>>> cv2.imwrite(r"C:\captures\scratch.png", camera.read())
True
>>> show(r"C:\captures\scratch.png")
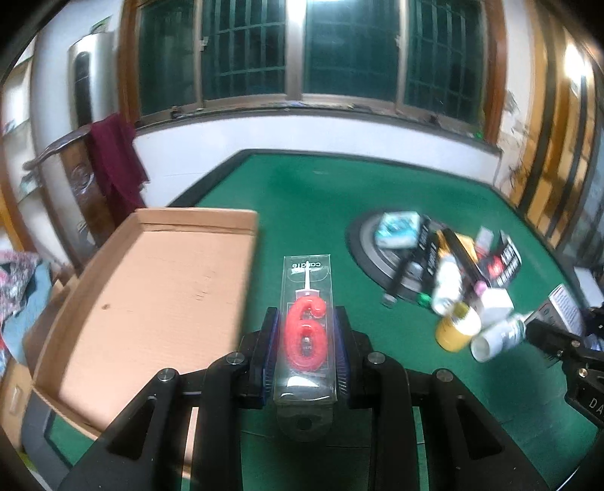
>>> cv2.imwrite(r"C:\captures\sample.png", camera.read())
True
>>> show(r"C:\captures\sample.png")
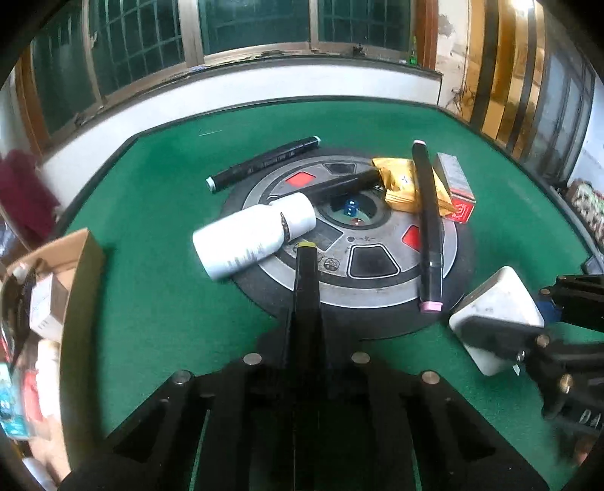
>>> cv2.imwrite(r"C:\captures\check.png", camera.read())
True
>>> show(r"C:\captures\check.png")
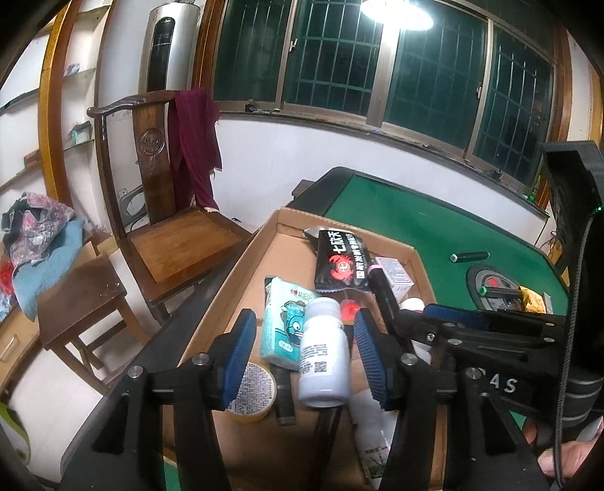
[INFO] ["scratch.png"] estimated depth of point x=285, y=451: 12.1 cm
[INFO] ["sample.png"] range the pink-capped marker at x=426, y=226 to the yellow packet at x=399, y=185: 5.3 cm
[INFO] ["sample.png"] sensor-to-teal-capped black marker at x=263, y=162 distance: 24.4 cm
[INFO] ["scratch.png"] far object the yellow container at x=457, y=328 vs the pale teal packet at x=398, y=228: The pale teal packet
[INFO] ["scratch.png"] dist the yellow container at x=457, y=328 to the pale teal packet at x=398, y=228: 16.7 cm
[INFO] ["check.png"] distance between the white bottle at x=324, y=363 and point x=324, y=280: 8.4 cm
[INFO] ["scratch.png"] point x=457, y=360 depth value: 17.3 cm
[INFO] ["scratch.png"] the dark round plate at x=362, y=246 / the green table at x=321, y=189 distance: 18.6 cm
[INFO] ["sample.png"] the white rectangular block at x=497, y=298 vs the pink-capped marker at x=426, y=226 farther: The pink-capped marker
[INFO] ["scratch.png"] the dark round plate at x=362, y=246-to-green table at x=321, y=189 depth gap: 13.7 cm
